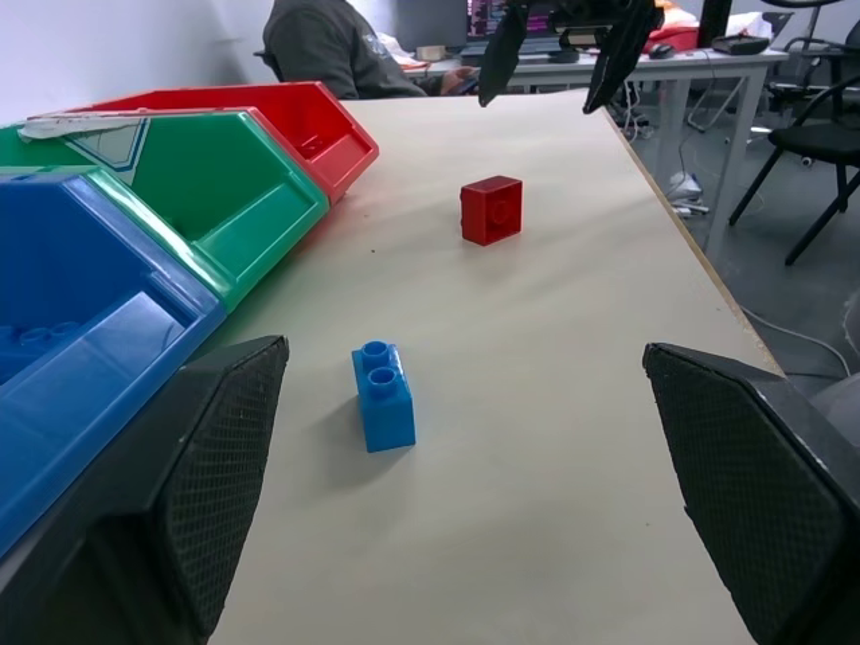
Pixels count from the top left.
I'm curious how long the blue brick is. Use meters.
0.038
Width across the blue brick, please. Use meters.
0.016
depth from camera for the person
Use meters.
1.035
